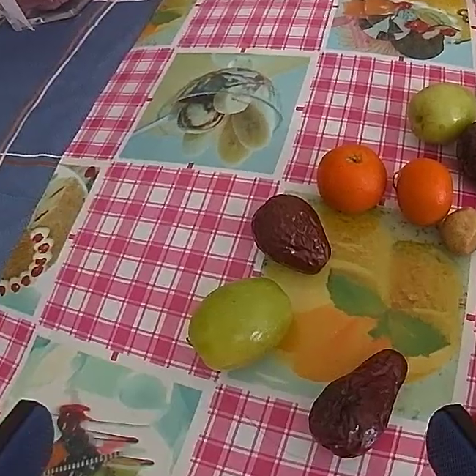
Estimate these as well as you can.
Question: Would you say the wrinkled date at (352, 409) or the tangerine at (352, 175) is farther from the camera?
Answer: tangerine

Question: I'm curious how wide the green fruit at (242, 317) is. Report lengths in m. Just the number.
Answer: 0.049

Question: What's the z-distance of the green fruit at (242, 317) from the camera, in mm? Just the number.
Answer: 200

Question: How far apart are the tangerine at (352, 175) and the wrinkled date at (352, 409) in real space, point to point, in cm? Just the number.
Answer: 11.8

